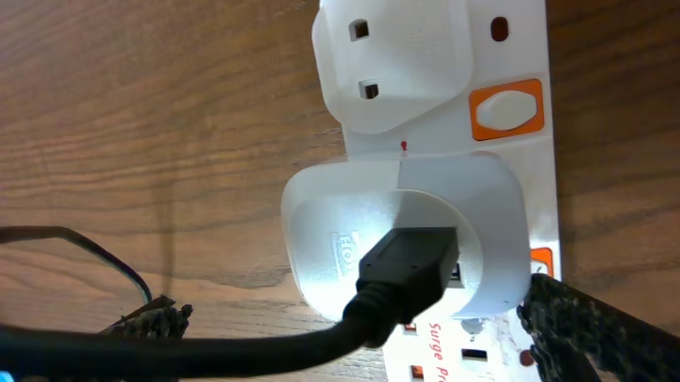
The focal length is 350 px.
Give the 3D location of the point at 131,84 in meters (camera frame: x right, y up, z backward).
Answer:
(-0.110, 0.056, -0.184)

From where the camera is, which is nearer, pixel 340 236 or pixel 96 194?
pixel 340 236

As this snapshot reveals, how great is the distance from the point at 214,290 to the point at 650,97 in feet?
0.70

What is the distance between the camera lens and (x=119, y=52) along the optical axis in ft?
0.59

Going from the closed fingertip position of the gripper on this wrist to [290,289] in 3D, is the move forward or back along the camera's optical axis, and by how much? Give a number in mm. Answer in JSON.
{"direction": "forward", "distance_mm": 86}

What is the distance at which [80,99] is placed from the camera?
0.660 feet

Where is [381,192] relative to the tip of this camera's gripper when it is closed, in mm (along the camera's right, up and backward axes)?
(11, 34, 9)

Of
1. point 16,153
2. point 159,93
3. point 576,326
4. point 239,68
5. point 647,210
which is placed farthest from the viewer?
point 16,153

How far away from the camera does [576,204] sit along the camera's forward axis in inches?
4.83

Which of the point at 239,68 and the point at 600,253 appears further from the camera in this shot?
the point at 239,68

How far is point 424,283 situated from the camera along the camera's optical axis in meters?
0.06

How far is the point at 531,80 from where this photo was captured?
0.324ft

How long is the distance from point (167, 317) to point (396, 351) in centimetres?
8.8

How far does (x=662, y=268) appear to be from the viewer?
4.69 inches

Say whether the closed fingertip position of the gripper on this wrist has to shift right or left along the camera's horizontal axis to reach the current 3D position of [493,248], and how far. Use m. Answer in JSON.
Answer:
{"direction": "right", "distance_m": 0.037}

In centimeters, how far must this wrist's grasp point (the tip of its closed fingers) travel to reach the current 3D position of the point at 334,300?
1.0

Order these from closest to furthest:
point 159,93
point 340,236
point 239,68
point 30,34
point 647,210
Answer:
point 340,236, point 647,210, point 239,68, point 159,93, point 30,34

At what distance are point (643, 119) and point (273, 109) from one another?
0.14 metres

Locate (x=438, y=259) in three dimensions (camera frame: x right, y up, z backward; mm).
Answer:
(19, -13, -66)

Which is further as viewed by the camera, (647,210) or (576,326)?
(647,210)

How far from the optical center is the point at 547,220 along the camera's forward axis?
4.28 inches

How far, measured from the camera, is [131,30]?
174 mm

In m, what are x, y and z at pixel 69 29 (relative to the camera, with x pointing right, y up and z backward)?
(-0.148, 0.089, -0.189)

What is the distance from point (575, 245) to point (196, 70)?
18.0 centimetres

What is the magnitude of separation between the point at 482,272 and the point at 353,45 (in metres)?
0.08

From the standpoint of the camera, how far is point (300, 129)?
0.15 m

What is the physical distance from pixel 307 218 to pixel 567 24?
0.10 m
